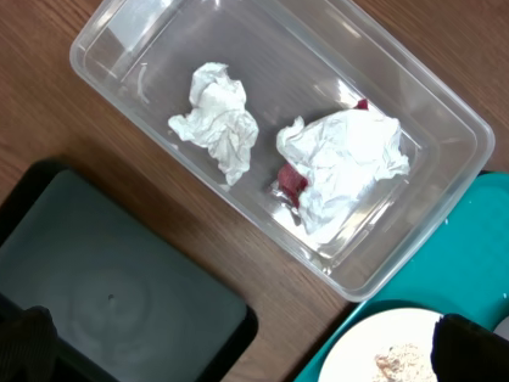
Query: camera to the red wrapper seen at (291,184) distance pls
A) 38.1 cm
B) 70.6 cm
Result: A
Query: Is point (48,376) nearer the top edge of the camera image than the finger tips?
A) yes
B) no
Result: B
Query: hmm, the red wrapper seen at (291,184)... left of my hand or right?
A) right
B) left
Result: A
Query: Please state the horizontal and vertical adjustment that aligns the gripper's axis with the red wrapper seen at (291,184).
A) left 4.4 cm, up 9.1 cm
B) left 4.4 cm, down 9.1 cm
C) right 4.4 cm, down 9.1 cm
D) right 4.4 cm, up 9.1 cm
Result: C
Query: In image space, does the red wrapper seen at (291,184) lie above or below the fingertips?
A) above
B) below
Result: A
